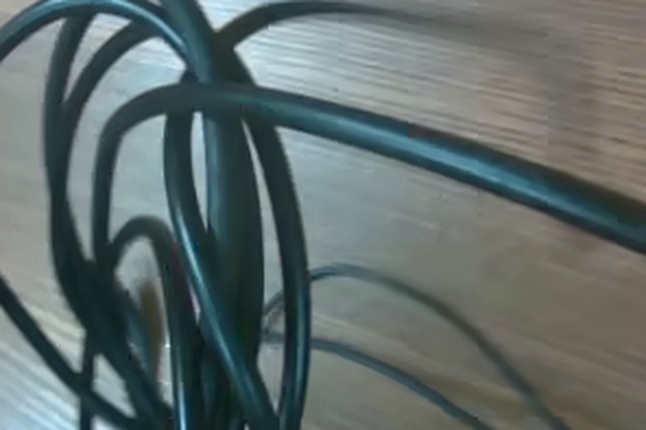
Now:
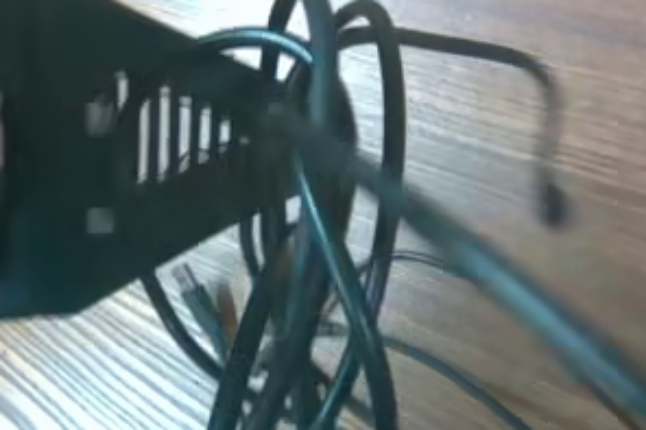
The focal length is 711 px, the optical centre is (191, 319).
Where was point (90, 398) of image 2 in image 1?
[12, 421]
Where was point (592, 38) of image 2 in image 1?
[497, 4]
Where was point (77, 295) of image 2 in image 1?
moved
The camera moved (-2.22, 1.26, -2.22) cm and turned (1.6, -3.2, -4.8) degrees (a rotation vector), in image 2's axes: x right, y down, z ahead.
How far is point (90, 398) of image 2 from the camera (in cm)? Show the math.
In image 1: (12, 421)
Lens distortion: small
With the camera's turn undone = (12, 421) rotated by (-1.6, 3.2, 4.8) degrees = (44, 426)
Disparity in x = 44 − 90 = -46 px
Pixels from centre = 44 − 191 = -147 px
Depth = (focal length × move right − pixels from centre × move ahead) ÷ disparity = (711 × (-2.22) − (-147) × (-2.22)) ÷ (-46) = (-1578.42 − 326.34) ÷ (-46) = -1904.76 ÷ (-46) = 41.4 cm
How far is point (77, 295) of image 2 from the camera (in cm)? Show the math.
In image 1: it moved, so can't triangulate
Depth by eye ≈ 14.6 cm
